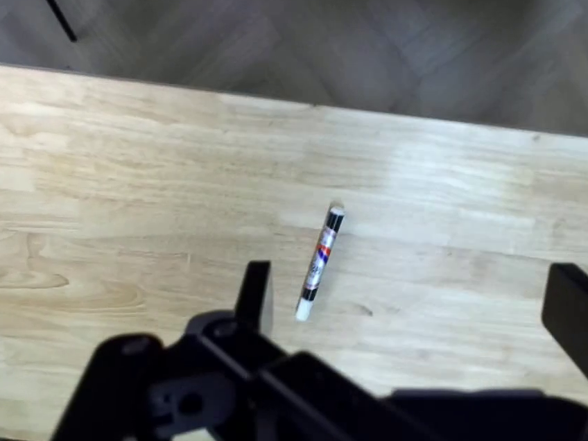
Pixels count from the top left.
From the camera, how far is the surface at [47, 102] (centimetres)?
Looks like 56.2 centimetres.
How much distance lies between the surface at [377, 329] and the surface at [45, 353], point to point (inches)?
Best guess: 17.1 inches.
